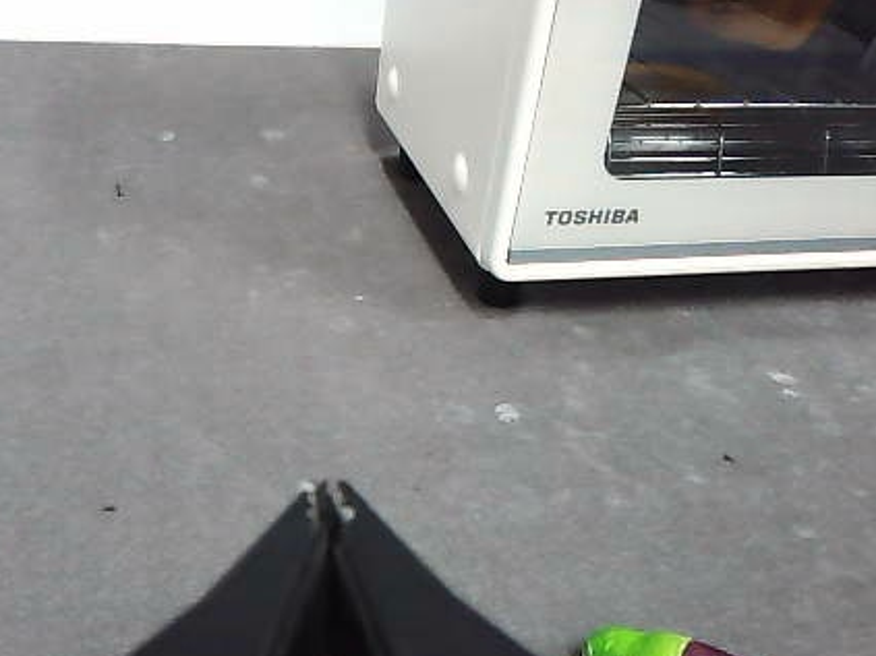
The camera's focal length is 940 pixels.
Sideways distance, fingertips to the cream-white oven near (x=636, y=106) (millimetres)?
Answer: Around 118 mm to the right.
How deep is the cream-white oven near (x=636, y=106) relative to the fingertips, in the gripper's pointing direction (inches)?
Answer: Looks like 10.5 in.
